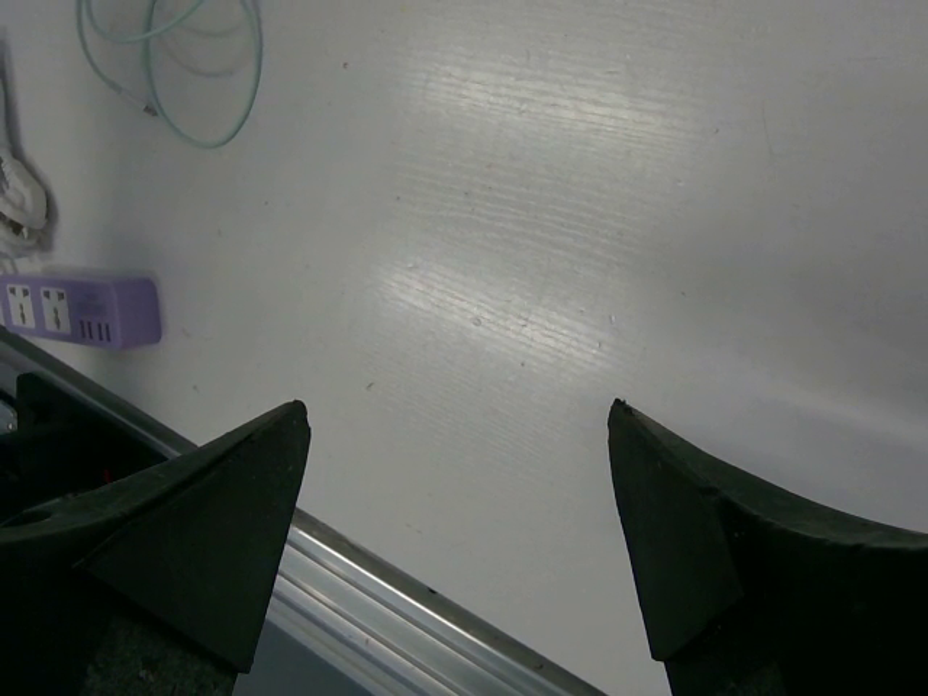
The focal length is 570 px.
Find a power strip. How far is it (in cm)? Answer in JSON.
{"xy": [105, 312], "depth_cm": 40.0}
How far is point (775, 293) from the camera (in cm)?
23.4
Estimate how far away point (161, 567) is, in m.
0.08
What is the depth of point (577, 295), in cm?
27.3
